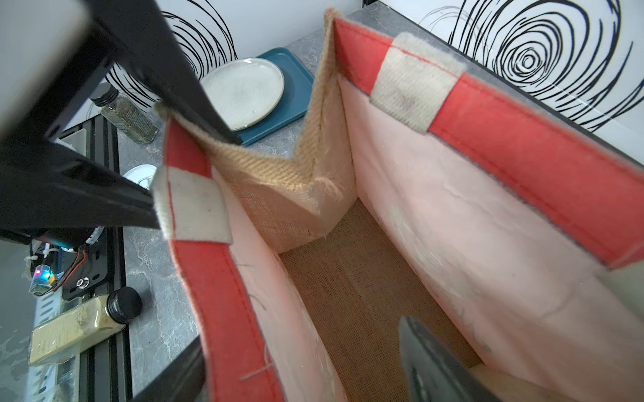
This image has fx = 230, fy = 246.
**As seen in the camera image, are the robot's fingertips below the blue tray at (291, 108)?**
yes

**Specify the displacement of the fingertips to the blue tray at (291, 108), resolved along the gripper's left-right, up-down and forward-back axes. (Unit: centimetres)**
left by 5.2, then up by 4.1, then forward by 41.3

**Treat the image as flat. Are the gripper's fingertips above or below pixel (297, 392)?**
above

